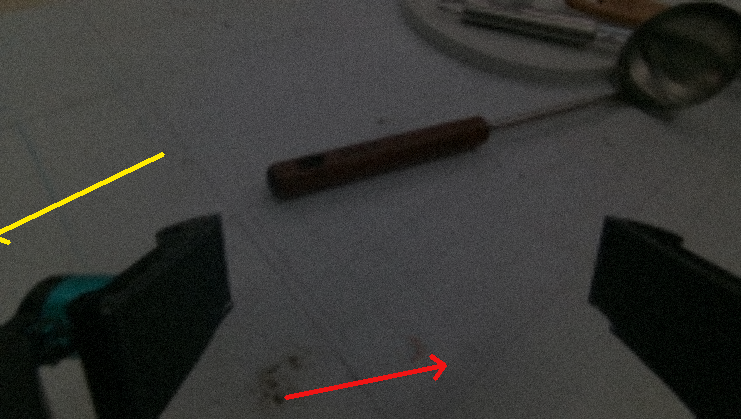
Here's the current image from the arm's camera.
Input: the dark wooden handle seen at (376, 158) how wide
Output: 1.8 centimeters.
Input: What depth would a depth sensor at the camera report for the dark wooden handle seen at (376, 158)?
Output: 20.0 centimeters.
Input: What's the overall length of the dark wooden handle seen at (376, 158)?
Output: 12.7 centimeters.
